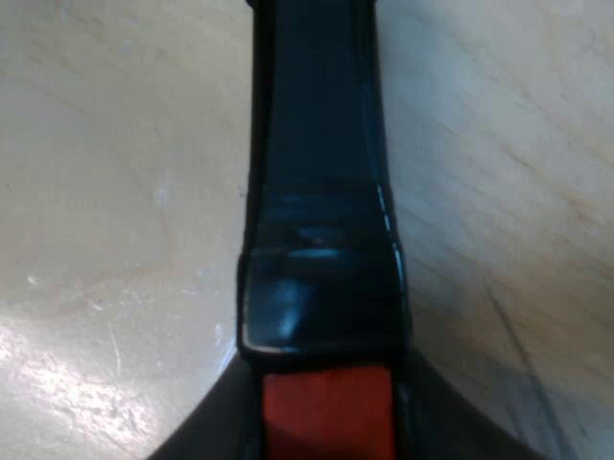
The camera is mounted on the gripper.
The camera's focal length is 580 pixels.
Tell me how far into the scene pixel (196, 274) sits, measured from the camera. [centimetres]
13.8 centimetres from the camera.
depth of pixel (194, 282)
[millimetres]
Maybe 138 millimetres.
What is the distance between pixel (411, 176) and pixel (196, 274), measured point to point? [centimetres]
Around 5.7 centimetres.
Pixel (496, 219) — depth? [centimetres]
That's 13.9 centimetres.
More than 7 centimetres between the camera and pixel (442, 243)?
Yes
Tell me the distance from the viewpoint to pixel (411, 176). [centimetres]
It's about 14.2 centimetres away.
